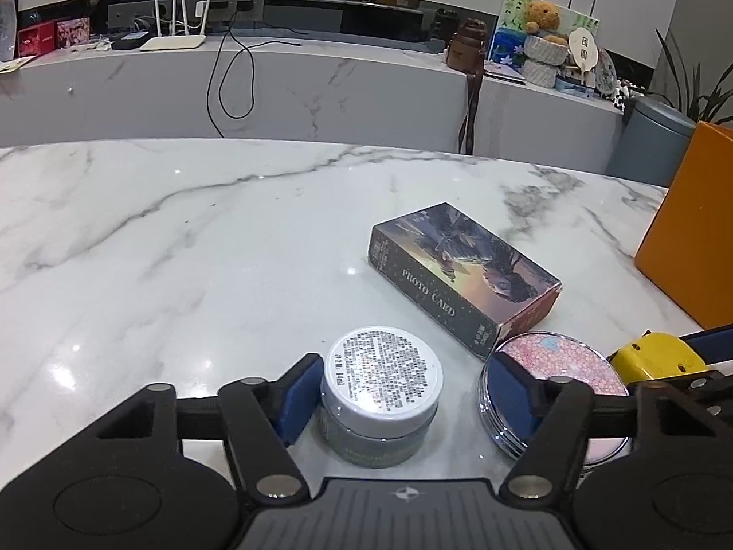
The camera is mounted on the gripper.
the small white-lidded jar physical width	3.7 cm.
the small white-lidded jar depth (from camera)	13.3 cm.
